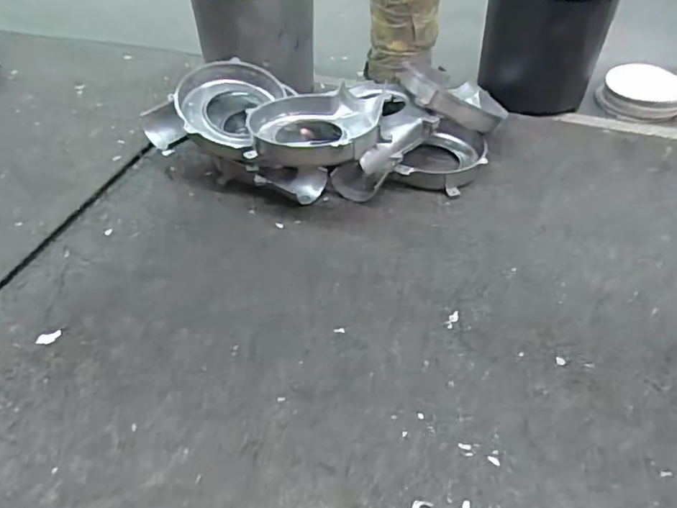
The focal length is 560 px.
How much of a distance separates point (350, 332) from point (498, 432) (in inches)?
6.20

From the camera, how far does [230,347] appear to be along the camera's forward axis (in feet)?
1.722

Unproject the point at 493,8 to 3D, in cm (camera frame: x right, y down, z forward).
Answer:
(22.1, -35.0, 80.3)

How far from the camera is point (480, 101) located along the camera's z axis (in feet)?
2.681

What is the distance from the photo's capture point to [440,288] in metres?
0.576

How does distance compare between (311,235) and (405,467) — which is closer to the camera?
(405,467)

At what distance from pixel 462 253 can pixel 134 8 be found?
157.6cm

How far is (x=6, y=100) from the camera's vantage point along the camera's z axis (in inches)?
35.67

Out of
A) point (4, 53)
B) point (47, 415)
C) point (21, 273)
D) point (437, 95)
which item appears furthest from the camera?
point (4, 53)

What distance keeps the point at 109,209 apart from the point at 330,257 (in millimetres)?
281

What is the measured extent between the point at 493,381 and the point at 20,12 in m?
1.802

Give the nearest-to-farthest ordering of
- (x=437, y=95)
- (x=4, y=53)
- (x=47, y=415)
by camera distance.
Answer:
(x=47, y=415) < (x=437, y=95) < (x=4, y=53)

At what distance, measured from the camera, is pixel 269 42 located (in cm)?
77.8

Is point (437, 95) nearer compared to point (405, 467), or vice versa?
point (405, 467)

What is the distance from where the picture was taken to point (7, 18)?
166.6cm

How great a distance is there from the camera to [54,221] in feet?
2.179

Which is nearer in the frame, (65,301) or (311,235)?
(65,301)

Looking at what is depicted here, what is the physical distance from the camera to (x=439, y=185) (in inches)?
27.25

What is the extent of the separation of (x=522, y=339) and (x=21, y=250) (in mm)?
542

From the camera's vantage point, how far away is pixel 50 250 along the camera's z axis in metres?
0.624

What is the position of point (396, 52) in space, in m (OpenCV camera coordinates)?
(0.080, -0.280, 0.782)

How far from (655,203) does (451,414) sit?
0.408 m

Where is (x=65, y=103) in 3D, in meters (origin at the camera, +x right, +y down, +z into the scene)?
(-0.433, -0.238, 0.893)
